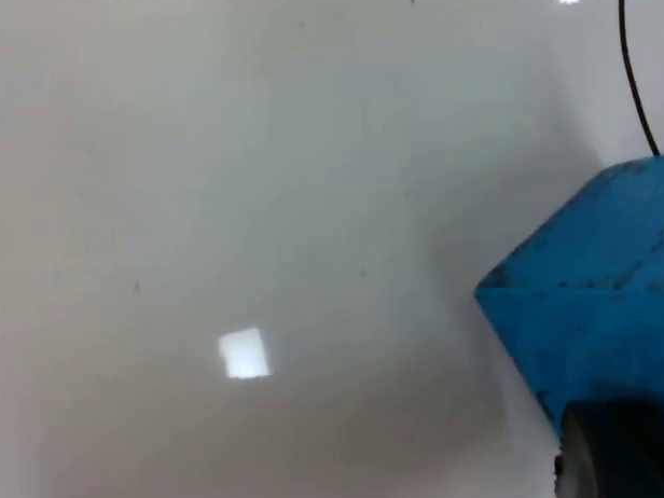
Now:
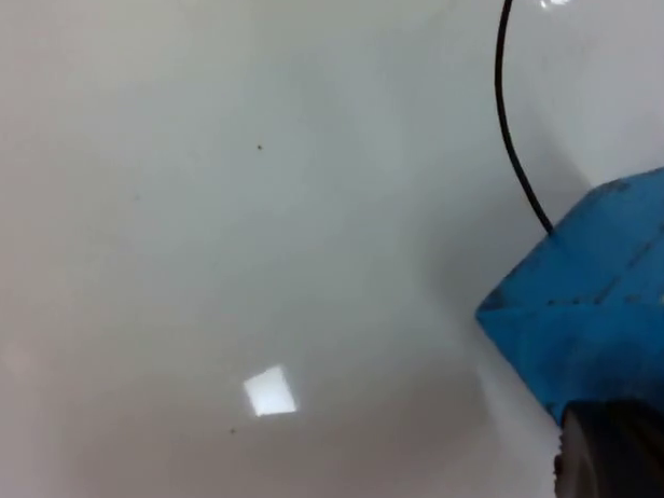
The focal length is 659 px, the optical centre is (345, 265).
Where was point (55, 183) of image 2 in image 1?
[226, 16]
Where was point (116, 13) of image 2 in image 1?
out of view
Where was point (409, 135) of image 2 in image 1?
[537, 36]
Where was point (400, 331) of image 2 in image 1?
[512, 222]
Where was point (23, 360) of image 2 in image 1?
[186, 180]
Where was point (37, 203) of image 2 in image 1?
[209, 31]
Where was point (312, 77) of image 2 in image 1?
out of view
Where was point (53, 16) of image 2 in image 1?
out of view
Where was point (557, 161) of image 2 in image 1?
[662, 88]
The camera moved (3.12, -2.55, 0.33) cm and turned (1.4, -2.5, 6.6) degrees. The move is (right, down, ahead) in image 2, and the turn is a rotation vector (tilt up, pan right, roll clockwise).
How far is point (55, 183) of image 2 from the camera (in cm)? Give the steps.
Match in image 1: (226, 16)
Lens distortion: small
Without the rotation = (226, 16) rotated by (-1.4, 2.5, -6.6) degrees = (230, 49)
Shift in x = 230 - 55 = 175 px
Pixels from centre = 230 - 345 = -115 px
Depth = (focal length * move right - pixels from centre * move ahead) / shift = (659 * 3.12 - (-115) * 0.33) / 175 = (2056.08 - (-37.95)) / 175 = 2094.03 / 175 = 12.0 cm
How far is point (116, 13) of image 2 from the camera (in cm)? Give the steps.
Match in image 1: out of view, so can't triangulate
Depth: about 13.1 cm
